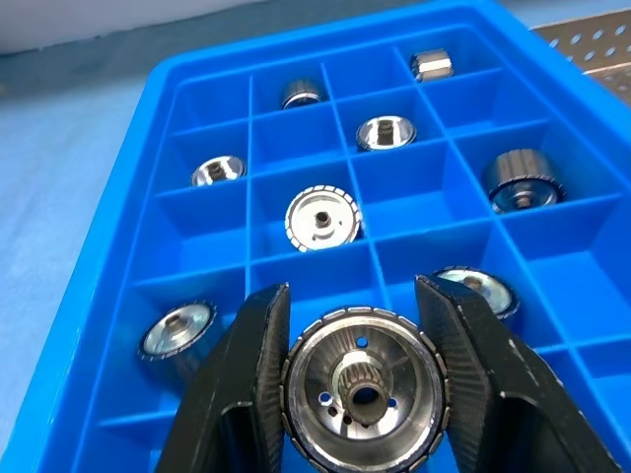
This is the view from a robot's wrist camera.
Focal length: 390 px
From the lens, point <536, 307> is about fourteen centimetres away.
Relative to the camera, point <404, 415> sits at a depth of eight centimetres.
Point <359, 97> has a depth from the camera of twenty-three centimetres.
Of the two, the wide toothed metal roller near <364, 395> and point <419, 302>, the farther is point <419, 302>.
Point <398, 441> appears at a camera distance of eight centimetres.
